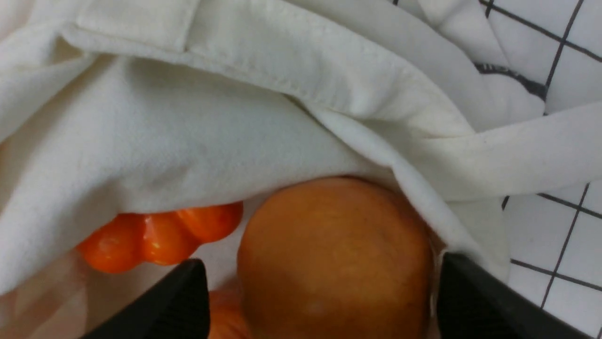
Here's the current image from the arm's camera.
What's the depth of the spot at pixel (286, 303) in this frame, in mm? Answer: 108 millimetres or so.
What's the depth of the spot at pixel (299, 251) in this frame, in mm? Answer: 111 millimetres or so.
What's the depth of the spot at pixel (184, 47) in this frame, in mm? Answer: 105 millimetres or so.
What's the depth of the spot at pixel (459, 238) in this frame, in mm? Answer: 121 millimetres or so.
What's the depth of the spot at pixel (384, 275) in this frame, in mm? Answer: 107 millimetres or so.
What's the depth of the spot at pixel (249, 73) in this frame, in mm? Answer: 115 millimetres or so.
